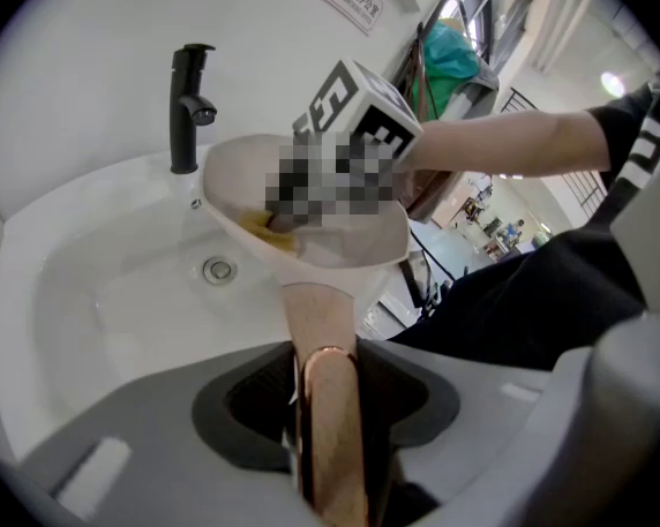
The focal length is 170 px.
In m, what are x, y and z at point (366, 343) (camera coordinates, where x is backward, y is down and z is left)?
(-0.089, 0.043, -0.020)

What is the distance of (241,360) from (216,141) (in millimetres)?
419

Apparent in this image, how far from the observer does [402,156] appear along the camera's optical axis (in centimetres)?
12.3

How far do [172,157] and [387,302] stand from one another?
1.008 meters

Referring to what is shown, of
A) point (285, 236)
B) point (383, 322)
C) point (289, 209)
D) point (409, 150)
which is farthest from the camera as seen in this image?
point (383, 322)

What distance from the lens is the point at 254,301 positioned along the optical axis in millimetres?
287

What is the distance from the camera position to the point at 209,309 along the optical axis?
0.245 meters

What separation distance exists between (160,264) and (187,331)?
0.435ft

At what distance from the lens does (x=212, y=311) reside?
9.69 inches

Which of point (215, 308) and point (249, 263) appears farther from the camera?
point (249, 263)

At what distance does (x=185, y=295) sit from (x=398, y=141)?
0.352 meters

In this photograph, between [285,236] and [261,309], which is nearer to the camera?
[285,236]

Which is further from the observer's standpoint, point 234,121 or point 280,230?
point 234,121

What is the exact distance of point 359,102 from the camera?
3.08 inches

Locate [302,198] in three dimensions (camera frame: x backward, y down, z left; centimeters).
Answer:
(-17.7, -6.9, 2.8)

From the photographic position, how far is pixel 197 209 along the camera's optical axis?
239 millimetres

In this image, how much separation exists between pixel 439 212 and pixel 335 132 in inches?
110.79

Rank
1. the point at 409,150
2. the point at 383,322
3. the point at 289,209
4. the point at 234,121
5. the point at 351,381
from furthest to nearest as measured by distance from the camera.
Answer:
the point at 383,322 → the point at 234,121 → the point at 289,209 → the point at 409,150 → the point at 351,381

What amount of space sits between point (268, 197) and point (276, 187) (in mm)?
19

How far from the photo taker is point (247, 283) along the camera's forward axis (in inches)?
11.80

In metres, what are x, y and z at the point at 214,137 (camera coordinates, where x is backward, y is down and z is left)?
(-0.268, -0.261, 0.237)

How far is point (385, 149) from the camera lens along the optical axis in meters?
0.113

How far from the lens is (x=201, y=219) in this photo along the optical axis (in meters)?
0.258
